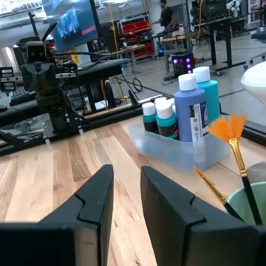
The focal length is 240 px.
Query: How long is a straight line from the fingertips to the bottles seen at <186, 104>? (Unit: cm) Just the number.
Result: 30.4
